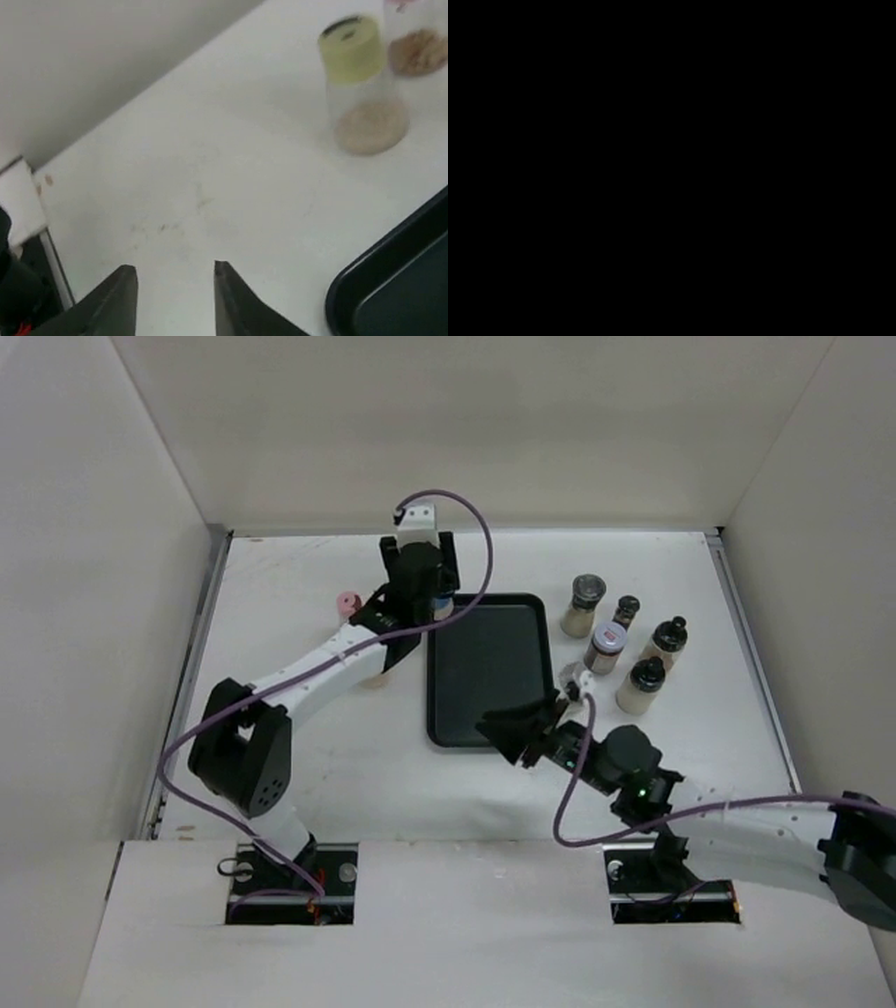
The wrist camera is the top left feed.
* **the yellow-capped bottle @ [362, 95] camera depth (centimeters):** 36.5
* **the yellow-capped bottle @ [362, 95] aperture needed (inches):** 2.1
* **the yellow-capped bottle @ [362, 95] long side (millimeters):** 116
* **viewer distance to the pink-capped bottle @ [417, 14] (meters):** 0.400
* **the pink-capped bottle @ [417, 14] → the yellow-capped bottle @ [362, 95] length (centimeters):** 10.9
